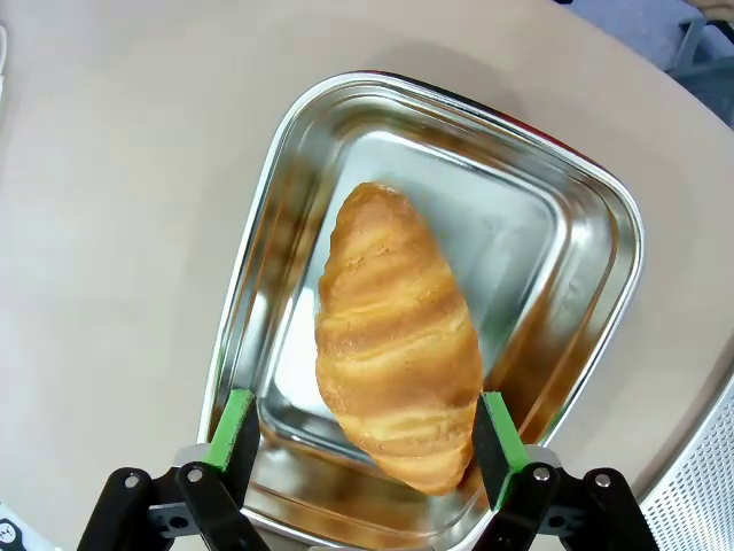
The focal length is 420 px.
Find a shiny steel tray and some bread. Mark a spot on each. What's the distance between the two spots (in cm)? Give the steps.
Shiny steel tray: at (574, 230), depth ≈ 16.2 cm
Bread: at (396, 350), depth ≈ 14.7 cm
Offset in the image plane ≈ 9.1 cm
Depth offset = 16.2 - 14.7 = 1.5 cm
Distance = sqrt(offset in the image plane^2 + depth offset^2) = sqrt(9.1^2 + 1.5^2) = 9.2 cm
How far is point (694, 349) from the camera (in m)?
0.181
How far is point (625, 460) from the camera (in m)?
0.204
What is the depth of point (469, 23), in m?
0.150
